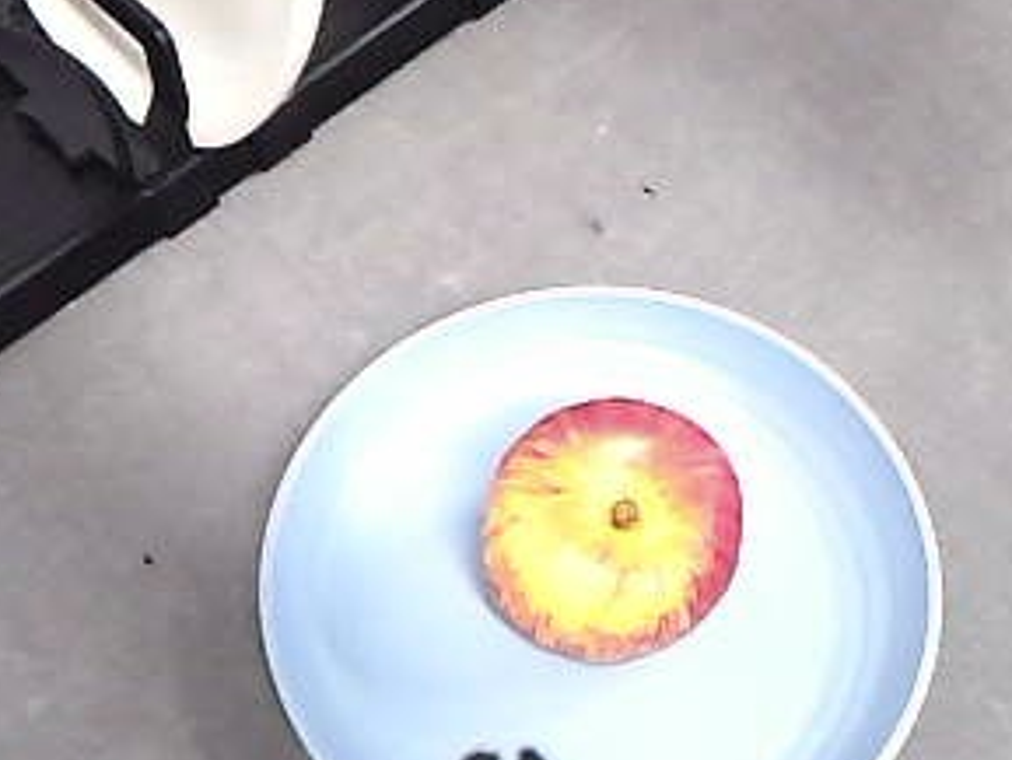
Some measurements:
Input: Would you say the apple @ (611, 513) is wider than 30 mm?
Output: yes
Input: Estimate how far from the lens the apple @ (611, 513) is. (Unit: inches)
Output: That's 18.3 in.
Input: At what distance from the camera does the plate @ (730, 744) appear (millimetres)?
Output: The camera is 464 mm from the plate @ (730, 744).
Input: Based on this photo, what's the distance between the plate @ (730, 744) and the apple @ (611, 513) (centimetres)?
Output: 7.6 cm
